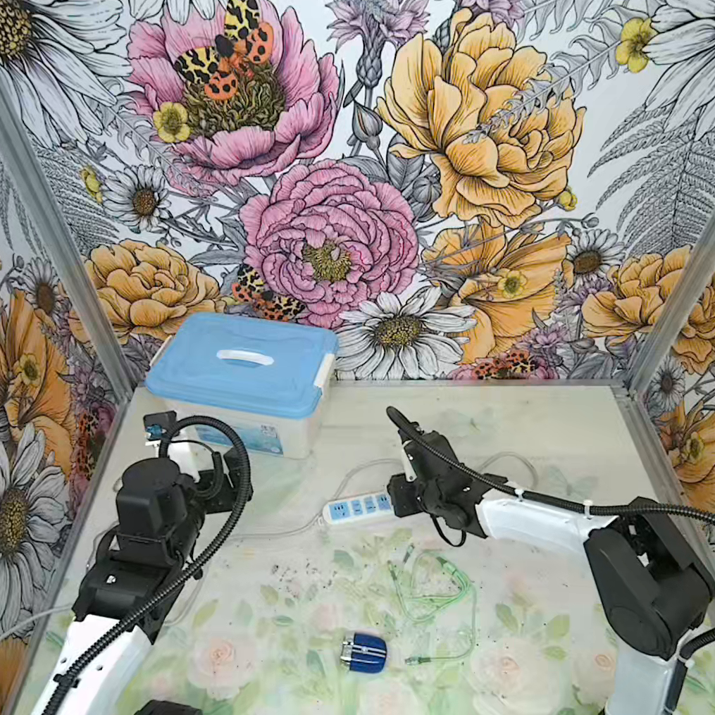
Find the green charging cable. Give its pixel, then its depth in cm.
(473, 590), 92.7 cm
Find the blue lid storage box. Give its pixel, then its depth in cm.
(262, 377), 101.0 cm
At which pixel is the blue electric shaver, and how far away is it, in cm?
(366, 653), 82.4 cm
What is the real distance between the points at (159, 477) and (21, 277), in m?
0.589
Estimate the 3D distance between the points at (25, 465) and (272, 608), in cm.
48.3
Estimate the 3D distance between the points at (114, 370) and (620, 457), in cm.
112.2
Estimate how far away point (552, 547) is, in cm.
59.9
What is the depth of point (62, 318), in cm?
101.7
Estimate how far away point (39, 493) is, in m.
0.947
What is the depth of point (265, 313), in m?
1.135
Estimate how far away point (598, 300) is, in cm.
111.4
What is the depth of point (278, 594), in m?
0.920
